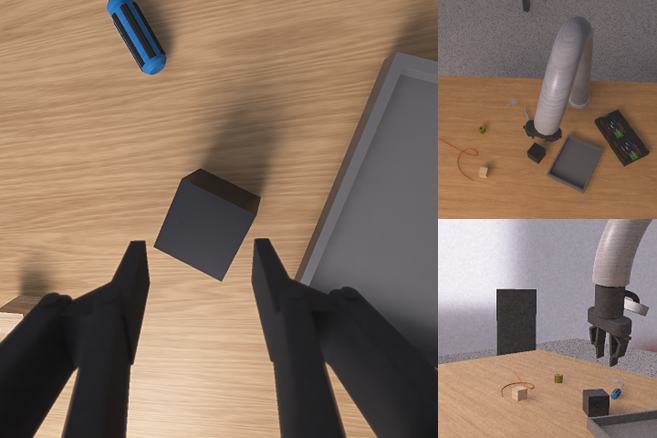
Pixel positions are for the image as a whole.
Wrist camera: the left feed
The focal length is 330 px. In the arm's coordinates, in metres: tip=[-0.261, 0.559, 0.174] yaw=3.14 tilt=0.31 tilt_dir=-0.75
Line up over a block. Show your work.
Block: pixel (207, 222)
Spot straight below the gripper: (229, 210)
Error right in the image ≈ -0.014 m
Error up in the image ≈ -0.008 m
Image right, in the arm's axes = (cos(yaw), sin(yaw)) = (cos(3.14), sin(3.14)) = (-1.000, 0.002)
Image up, in the arm's axes = (-sin(yaw), cos(yaw)) = (-0.002, -1.000)
Move = error right × image right + error up × image up = -0.014 × (-1.000, 0.002) + (-0.008) × (-0.002, -1.000) = (0.014, 0.008) m
New position = tip + move = (-0.261, 0.559) + (0.014, 0.008) = (-0.247, 0.567) m
Length of the move = √(0.014² + 0.008²) = 0.016 m
Lined up before moving (within 0.02 m)? 0.016 < 0.02, so yes
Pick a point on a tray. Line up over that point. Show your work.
Tray: pixel (419, 215)
Spot straight below the gripper: (229, 210)
Error right in the image ≈ 0.120 m
Error up in the image ≈ -0.010 m
Image right, in the arm's axes = (cos(yaw), sin(yaw)) = (cos(3.14), sin(3.14)) = (-1.000, 0.002)
Image up, in the arm's axes = (-sin(yaw), cos(yaw)) = (-0.002, -1.000)
Move = error right × image right + error up × image up = 0.120 × (-1.000, 0.002) + (-0.010) × (-0.002, -1.000) = (-0.120, 0.010) m
New position = tip + move = (-0.261, 0.559) + (-0.120, 0.010) = (-0.381, 0.569) m
Length of the move = √((-0.120)² + 0.010²) = 0.120 m
Lined up before moving (within 0.02 m)? 0.120 ≥ 0.02, so no
